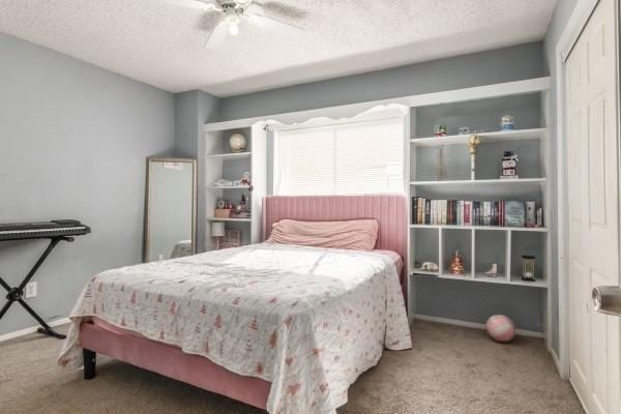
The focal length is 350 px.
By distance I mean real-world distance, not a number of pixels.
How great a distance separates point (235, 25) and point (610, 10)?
2.01 metres

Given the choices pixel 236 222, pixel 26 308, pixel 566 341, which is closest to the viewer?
pixel 566 341

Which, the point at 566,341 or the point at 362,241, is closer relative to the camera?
the point at 566,341

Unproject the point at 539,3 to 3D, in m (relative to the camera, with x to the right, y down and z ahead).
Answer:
(1.60, -1.42, 2.46)

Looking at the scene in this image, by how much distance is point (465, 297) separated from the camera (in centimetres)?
328

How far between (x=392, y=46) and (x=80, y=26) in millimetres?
2572

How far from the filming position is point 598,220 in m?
1.63

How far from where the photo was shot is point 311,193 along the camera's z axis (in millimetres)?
4102

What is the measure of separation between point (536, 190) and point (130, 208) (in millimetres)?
4024

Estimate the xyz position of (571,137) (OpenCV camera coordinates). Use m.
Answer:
(1.56, -0.42, 2.11)

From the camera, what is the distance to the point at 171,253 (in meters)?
4.15

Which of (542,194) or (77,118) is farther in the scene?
(77,118)

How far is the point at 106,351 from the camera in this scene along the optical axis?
2.13m

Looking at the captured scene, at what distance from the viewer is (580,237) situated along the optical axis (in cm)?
196

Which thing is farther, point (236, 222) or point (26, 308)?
point (236, 222)

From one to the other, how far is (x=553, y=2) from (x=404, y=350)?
2.69m

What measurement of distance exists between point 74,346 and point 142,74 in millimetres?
2826

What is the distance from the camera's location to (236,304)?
1.68m

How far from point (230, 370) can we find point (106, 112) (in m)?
3.21

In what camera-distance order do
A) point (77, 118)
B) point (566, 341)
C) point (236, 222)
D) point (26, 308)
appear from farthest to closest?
point (236, 222) > point (77, 118) > point (26, 308) > point (566, 341)

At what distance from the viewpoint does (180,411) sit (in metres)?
1.87

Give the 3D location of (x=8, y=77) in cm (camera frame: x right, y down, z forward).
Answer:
(-251, -108, 294)

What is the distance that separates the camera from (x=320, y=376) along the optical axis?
147 cm
